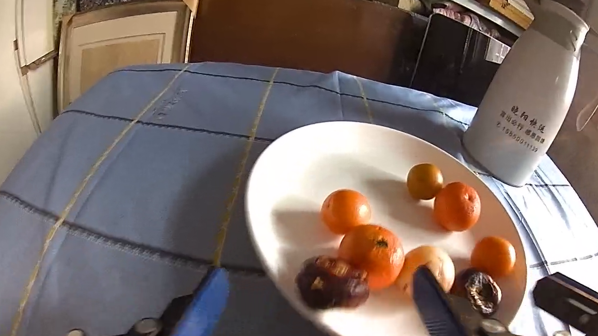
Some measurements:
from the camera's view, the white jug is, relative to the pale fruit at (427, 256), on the right.
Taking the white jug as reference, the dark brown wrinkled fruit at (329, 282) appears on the left side in the photo.
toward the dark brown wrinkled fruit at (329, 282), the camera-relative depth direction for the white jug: closer
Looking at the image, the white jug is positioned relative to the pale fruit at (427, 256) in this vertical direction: up.
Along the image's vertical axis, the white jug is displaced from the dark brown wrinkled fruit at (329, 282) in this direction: up.
